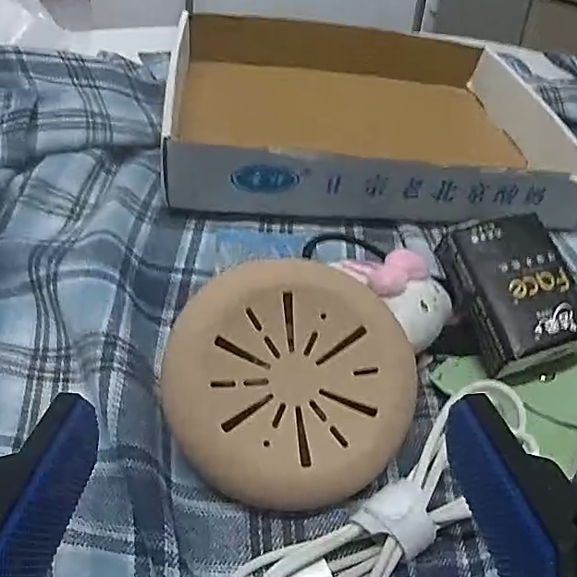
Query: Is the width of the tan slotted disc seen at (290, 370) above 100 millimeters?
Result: no
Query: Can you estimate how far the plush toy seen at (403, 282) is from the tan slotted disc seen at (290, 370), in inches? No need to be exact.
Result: 2 inches
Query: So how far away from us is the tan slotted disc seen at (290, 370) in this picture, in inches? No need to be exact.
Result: 7 inches
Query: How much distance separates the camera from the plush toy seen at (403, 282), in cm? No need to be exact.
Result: 20 centimeters
